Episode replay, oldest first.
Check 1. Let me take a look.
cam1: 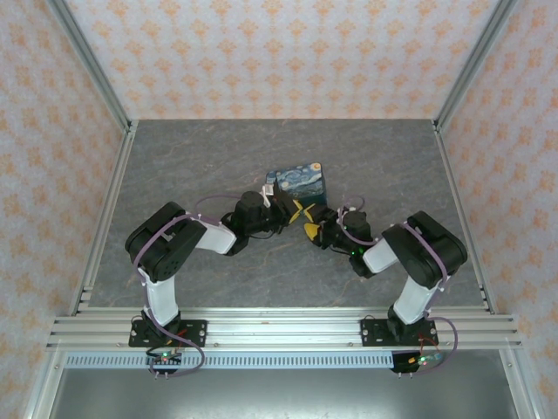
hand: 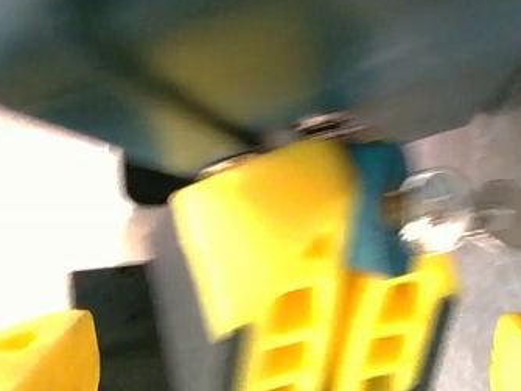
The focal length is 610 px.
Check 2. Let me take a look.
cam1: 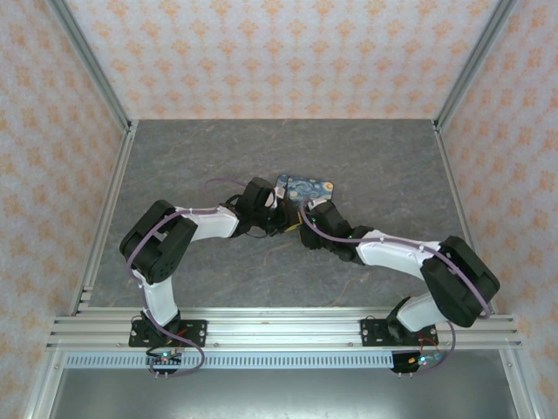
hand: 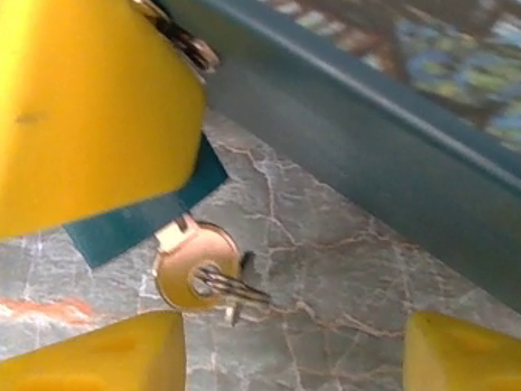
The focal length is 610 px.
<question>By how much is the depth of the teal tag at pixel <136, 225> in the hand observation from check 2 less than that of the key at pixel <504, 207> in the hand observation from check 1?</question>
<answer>3.9 inches.</answer>
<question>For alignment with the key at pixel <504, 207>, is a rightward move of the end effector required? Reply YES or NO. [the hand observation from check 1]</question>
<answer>YES.</answer>
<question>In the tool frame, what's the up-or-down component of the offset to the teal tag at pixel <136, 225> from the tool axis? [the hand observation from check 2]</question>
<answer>0.4 inches up.</answer>
